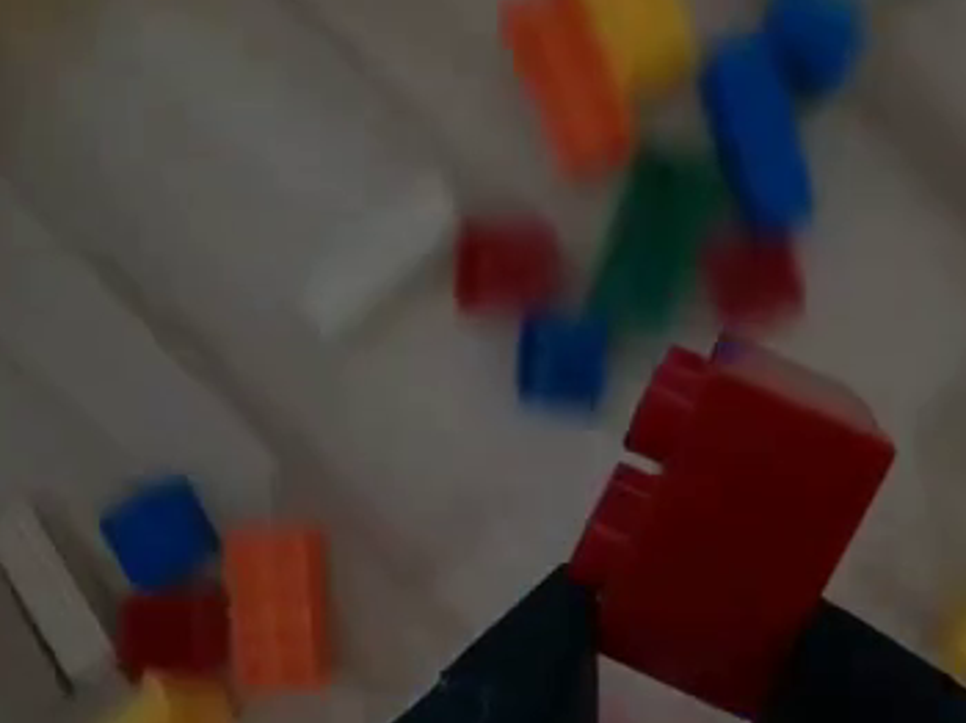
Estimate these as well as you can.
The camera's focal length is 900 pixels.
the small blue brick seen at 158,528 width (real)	0.039 meters
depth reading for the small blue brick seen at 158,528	0.344 meters
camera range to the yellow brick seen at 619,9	0.318 meters
